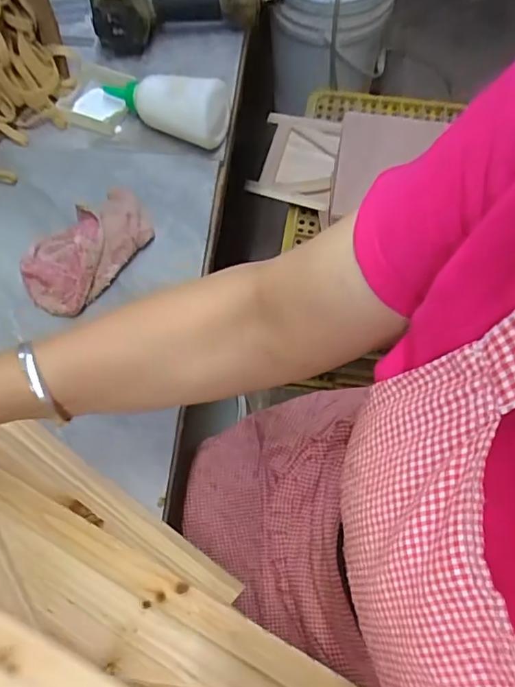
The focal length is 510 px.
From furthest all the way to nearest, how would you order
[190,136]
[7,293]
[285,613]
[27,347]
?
[190,136] > [7,293] > [285,613] > [27,347]

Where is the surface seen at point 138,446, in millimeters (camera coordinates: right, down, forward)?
(-115, 102, 485)

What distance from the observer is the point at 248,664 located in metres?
0.35

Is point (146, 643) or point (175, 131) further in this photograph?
point (175, 131)

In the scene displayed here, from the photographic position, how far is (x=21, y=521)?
1.323ft

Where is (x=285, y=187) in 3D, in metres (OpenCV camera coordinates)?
(0.056, -0.295, 1.099)

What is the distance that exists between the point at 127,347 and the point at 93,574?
19.5 cm

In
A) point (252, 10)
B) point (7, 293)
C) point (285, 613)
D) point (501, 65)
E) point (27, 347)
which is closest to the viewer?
point (27, 347)

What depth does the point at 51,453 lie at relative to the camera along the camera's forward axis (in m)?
0.47

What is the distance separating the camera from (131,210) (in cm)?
58.6

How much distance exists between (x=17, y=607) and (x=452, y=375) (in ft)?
1.21

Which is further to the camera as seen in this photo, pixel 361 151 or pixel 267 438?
pixel 361 151

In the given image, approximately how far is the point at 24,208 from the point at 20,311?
12.6 cm

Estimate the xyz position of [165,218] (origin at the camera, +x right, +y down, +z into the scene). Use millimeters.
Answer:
(-101, -129, 600)

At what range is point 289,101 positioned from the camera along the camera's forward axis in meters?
1.50

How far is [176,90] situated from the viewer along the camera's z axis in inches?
24.87

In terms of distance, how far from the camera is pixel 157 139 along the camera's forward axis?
2.126ft

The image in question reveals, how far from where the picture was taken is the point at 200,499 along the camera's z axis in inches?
22.61

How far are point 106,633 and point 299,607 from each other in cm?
20.1

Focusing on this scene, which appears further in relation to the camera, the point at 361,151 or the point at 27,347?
the point at 361,151

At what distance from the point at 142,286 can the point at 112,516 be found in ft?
0.80

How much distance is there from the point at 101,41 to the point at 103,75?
3.8 centimetres

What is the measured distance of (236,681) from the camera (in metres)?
0.35
